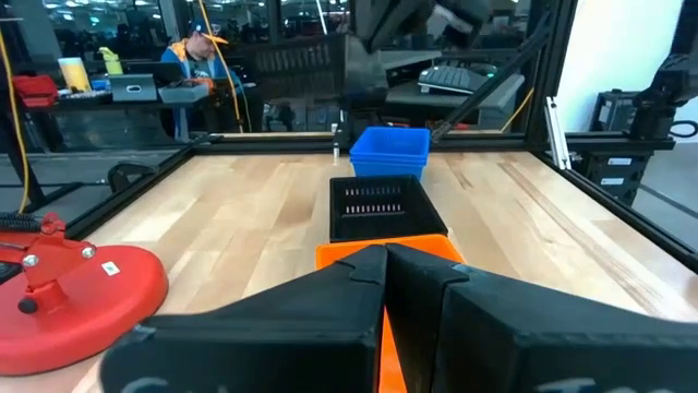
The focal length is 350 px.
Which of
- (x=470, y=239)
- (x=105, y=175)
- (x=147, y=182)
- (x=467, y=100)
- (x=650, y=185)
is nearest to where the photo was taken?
(x=470, y=239)

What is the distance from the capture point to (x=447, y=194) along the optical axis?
0.596 metres

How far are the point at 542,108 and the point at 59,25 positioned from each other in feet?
13.215

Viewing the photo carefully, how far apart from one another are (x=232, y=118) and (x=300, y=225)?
7.538 feet

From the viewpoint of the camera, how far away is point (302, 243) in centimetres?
46.3

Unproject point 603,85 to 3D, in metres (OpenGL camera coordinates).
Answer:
(2.271, 1.032, -3.152)

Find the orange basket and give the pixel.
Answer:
(429,246)

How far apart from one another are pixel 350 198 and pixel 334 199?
1.34 inches

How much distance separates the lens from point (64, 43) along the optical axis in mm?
3134

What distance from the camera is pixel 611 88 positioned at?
315.8 centimetres

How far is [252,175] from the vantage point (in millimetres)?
699

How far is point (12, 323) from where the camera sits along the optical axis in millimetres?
306

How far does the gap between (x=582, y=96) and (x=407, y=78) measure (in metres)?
2.755

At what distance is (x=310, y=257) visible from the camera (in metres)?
0.435

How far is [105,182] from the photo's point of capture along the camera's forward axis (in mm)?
3036

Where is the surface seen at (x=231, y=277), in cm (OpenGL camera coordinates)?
(-13.7, -8.8, -39.9)

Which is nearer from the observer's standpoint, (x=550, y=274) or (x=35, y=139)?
(x=550, y=274)

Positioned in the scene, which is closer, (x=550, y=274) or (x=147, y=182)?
(x=550, y=274)
